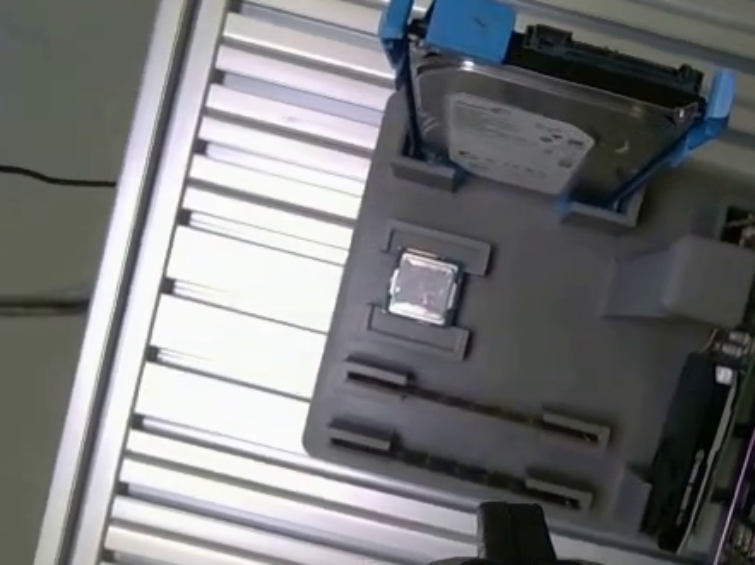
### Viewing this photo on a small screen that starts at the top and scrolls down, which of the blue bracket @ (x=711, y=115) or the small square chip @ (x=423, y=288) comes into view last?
the small square chip

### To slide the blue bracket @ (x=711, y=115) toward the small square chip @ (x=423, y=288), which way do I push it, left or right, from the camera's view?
left

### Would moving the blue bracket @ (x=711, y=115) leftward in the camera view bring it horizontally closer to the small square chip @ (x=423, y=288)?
yes

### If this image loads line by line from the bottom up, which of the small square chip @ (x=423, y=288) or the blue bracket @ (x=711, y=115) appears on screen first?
the small square chip

